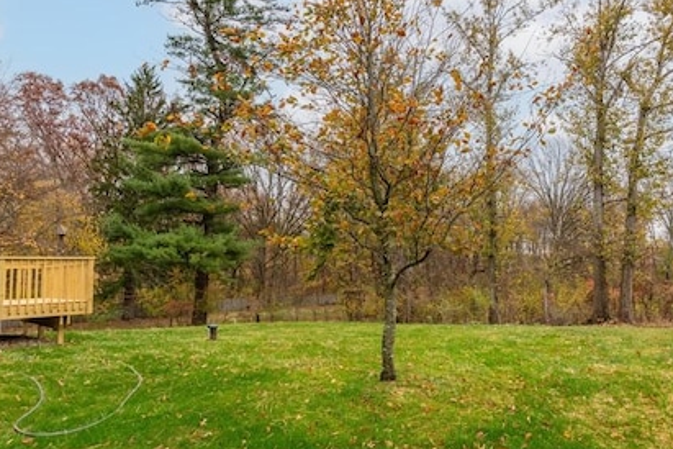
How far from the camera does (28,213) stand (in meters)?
15.8

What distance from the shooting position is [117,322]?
54.4 feet

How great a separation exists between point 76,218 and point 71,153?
13.2 ft

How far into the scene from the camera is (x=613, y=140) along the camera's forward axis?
36.1ft

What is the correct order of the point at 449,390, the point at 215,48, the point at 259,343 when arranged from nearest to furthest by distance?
the point at 449,390 → the point at 259,343 → the point at 215,48

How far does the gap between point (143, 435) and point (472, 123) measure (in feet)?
12.9

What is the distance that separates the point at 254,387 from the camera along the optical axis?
4.93m

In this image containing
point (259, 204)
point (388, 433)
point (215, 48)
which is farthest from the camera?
point (259, 204)

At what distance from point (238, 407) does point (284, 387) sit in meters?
0.62

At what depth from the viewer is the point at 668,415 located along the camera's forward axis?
3955 mm

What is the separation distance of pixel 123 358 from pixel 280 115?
4.28m

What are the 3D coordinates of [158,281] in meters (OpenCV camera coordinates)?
(-6.18, 1.99, 16.94)

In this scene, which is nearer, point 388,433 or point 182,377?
point 388,433

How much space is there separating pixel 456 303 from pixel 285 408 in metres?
10.7

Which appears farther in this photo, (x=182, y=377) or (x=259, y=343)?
(x=259, y=343)

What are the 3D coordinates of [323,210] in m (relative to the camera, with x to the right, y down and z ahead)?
(-0.11, -0.13, 4.43)

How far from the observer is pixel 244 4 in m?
14.2

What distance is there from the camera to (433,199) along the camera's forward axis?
4094 millimetres

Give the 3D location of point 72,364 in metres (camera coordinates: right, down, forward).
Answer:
(-3.33, 1.79, 6.25)

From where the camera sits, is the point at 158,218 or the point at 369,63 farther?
the point at 158,218

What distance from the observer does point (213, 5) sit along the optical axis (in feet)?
45.8

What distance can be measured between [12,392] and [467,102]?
5.40m

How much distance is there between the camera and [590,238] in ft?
38.8
